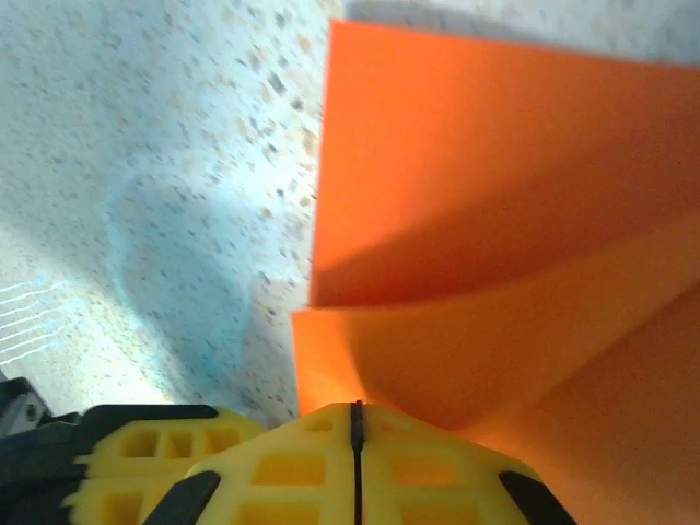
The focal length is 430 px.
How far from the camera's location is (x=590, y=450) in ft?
0.238

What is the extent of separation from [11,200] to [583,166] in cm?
33.6

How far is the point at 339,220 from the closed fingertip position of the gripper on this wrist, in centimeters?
4.5

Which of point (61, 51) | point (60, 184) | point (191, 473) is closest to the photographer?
point (191, 473)

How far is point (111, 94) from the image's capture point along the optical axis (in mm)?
147

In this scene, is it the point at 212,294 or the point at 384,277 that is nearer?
the point at 384,277

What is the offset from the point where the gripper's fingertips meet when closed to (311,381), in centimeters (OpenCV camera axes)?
(-1.2, -0.5, 1.7)

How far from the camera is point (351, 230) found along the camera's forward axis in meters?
0.093

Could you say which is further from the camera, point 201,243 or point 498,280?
point 201,243

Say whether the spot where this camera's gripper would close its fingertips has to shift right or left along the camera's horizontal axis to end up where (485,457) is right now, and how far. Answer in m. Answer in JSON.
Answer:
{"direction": "right", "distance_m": 0.019}

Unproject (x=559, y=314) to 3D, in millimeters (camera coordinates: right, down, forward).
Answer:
(31, 7, 64)

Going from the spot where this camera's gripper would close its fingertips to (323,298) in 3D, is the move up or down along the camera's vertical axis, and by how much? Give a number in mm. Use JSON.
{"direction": "up", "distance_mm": 27}

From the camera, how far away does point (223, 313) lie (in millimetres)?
144

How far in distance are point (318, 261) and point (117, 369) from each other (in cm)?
19.5

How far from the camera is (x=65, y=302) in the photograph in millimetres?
270

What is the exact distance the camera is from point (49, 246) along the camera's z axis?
252 mm

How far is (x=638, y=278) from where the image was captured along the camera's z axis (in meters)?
0.057

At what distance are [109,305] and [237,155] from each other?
14.6 cm

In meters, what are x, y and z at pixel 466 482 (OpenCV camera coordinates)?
(0.016, 0.030, 0.059)

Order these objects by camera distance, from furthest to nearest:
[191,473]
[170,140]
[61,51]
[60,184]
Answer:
1. [60,184]
2. [61,51]
3. [170,140]
4. [191,473]

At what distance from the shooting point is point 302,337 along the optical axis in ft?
0.338

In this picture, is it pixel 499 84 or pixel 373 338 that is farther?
pixel 373 338

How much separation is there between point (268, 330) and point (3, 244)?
322 mm

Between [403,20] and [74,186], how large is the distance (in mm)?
184

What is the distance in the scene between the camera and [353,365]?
0.311ft

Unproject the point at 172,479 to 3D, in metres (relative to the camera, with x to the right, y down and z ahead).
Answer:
(-0.049, 0.058, 0.115)

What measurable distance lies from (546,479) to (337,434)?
42mm
